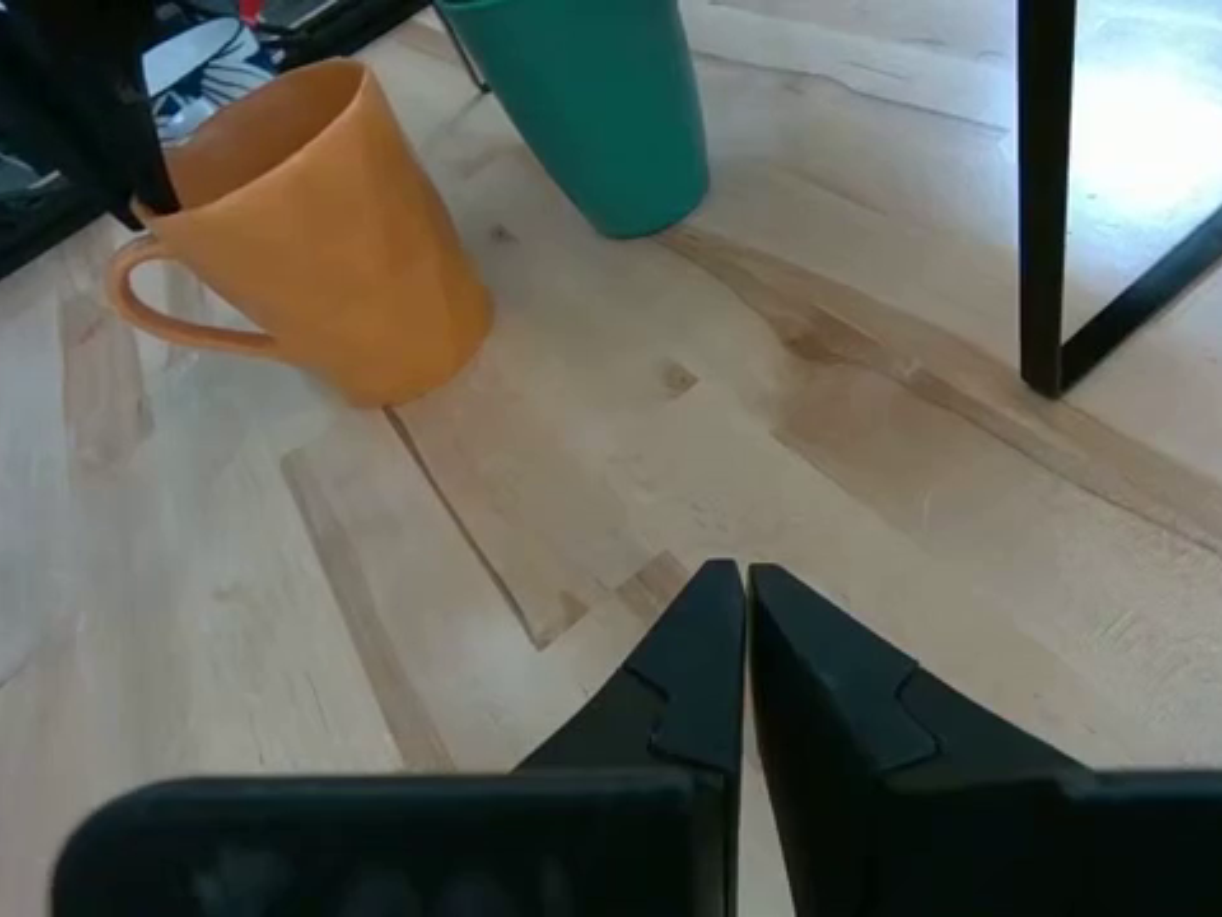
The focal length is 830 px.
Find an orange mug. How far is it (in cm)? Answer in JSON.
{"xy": [311, 227], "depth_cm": 25.6}
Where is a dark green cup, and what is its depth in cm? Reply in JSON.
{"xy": [581, 62], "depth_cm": 26.8}
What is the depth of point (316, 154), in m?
0.248
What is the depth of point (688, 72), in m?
0.301
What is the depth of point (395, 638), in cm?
24.4
